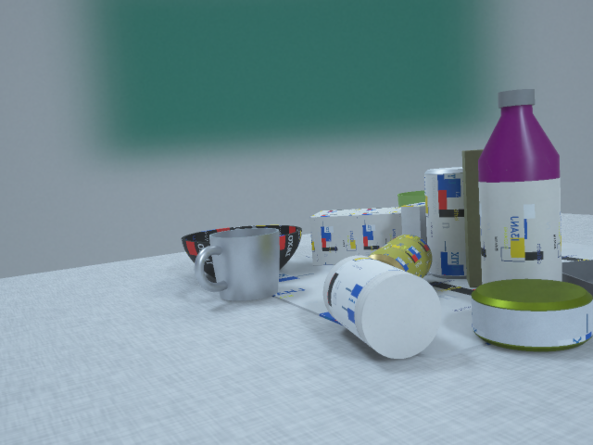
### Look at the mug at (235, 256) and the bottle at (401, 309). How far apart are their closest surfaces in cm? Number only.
10.5

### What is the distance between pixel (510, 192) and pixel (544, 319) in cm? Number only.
12.8

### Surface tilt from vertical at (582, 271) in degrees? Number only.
0

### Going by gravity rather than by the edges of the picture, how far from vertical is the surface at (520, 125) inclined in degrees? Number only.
29

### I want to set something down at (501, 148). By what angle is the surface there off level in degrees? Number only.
61

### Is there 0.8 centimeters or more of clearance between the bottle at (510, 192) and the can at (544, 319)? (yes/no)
yes

